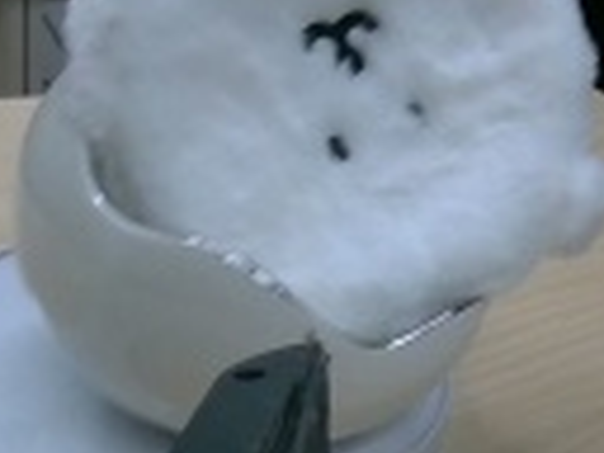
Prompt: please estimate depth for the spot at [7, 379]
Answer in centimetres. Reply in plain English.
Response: The distance between the lens and the spot at [7, 379] is 31.7 cm.

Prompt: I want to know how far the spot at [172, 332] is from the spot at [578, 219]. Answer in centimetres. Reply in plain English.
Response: The Euclidean distance from the spot at [172, 332] to the spot at [578, 219] measures 11.8 cm.

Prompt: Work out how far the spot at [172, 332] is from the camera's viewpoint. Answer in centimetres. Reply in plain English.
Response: Looking through the camera, the spot at [172, 332] is about 25.2 cm away.

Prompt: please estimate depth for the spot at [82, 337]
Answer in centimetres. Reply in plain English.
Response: Looking through the camera, the spot at [82, 337] is about 27.0 cm away.

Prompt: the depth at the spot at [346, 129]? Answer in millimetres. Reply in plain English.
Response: The z-distance from the camera to the spot at [346, 129] is 280 mm.

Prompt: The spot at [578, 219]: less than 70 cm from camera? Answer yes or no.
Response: yes

